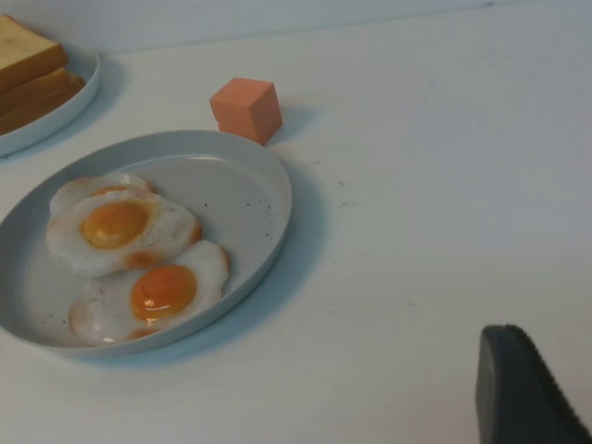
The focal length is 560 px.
One of the fried eggs is approximately 9.4 cm in width.
